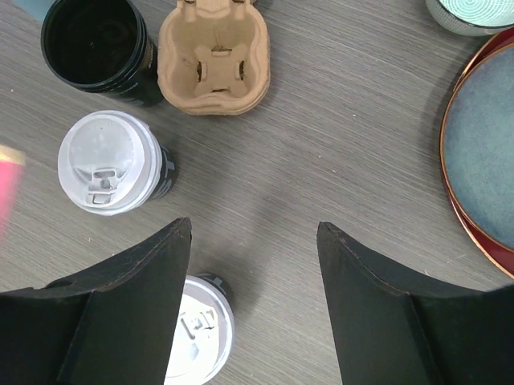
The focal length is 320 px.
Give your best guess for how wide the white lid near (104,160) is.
0.082 m

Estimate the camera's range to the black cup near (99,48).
0.315 m

